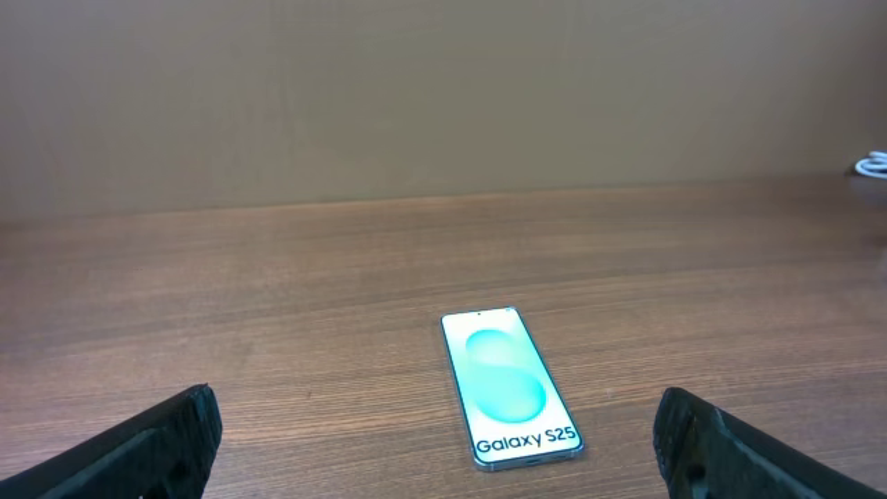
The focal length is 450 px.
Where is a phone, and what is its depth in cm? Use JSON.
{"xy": [524, 434], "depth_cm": 28.6}
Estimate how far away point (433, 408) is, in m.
0.313
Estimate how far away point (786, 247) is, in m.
0.517
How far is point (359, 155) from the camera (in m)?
0.598
